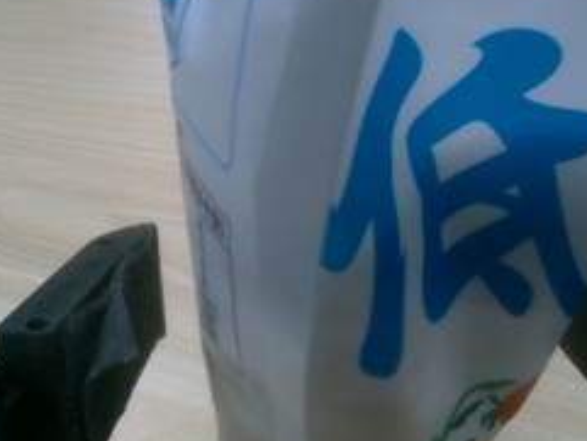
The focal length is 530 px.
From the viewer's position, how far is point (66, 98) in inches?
12.91

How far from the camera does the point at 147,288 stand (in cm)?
9.3

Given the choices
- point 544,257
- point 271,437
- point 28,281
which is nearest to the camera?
point 544,257

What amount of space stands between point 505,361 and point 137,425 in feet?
0.421

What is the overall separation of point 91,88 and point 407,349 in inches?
12.72

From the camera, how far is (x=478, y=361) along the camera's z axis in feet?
0.225

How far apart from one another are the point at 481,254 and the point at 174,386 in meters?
0.135

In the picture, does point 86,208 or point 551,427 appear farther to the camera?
point 86,208

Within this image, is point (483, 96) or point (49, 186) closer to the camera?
point (483, 96)

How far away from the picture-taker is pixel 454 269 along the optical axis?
0.060 m

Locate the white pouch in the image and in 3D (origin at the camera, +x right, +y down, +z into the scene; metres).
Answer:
(427, 169), at (0.013, -0.005, 0.053)

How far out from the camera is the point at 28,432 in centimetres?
6.9

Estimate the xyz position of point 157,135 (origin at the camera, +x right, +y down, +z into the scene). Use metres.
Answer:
(-0.073, -0.046, 0.285)

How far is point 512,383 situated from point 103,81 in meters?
0.329

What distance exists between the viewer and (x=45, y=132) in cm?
30.0

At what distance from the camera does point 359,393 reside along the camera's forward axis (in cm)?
6.4

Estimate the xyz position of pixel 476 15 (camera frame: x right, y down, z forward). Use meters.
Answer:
(0.017, -0.019, 0.048)

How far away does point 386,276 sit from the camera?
0.056 meters
